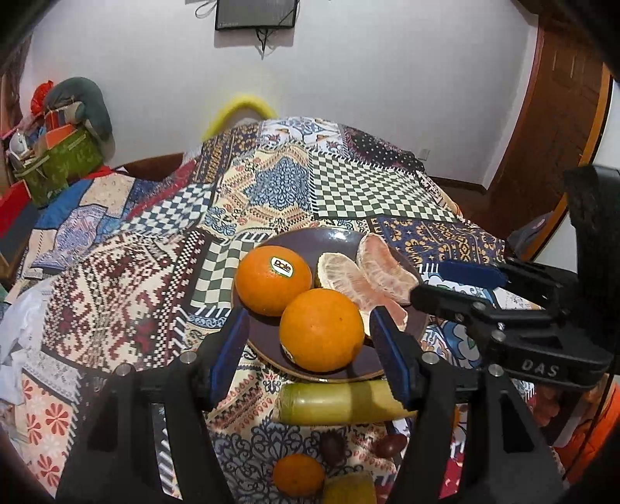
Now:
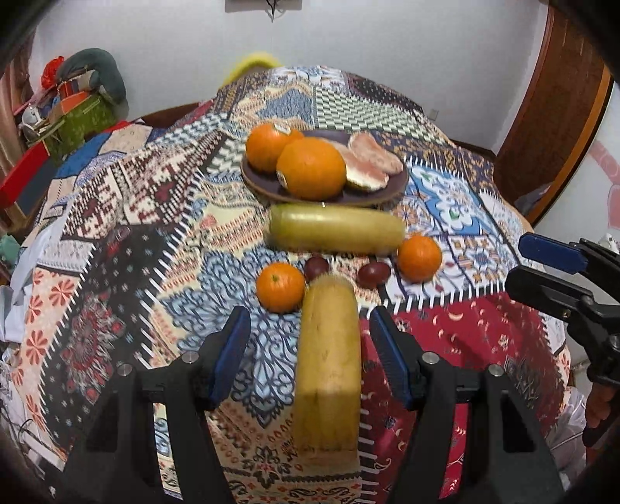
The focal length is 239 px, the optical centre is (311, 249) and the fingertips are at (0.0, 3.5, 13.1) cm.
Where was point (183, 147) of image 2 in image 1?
[159, 261]
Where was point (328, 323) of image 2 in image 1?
out of view
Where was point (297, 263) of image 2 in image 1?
[310, 439]
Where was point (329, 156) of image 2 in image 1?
[346, 325]
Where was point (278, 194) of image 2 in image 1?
[283, 365]
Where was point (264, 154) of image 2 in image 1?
[261, 301]
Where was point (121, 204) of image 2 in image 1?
[98, 333]
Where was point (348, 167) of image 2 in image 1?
[363, 312]
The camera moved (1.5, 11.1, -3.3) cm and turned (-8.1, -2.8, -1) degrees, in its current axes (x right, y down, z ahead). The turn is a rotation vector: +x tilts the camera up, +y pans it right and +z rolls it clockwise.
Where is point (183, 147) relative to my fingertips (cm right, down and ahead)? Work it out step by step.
Match in image 1: (159, 261)
Lens distortion: too large to triangulate
Depth by eye ~ 25.4 cm
Right of the camera ~ -16.3 cm
Down from the camera ~ -13.1 cm
From the fingertips = (right, down, depth) - fingertips = (-16.3, -13.1, 25.4) - (0.0, 3.5, 13.1) = (-16.3, -16.6, 12.3) cm
Would the fingertips close on that exact spot? no
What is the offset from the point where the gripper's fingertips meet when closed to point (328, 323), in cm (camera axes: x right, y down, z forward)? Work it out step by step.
Match in image 1: out of view, so can't triangulate
Depth by eye ~ 11.8 cm
Right of the camera ~ 0.9 cm
Down from the camera ~ 3.8 cm
From the fingertips = (right, down, depth) - fingertips = (0.9, 3.8, 11.8) - (0.0, 3.5, 13.1) = (0.9, 0.3, -1.3) cm
Would the fingertips close on that exact spot? yes
